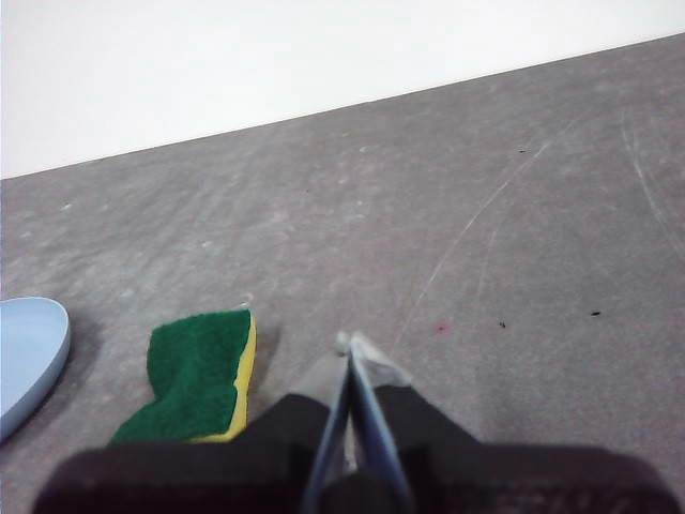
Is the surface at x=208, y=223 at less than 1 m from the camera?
Yes.

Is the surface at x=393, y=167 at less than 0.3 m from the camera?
No.

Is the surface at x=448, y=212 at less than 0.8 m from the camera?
Yes.

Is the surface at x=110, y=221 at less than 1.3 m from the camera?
Yes.

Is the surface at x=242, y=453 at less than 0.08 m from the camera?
Yes.

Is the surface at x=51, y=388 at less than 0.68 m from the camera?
Yes.

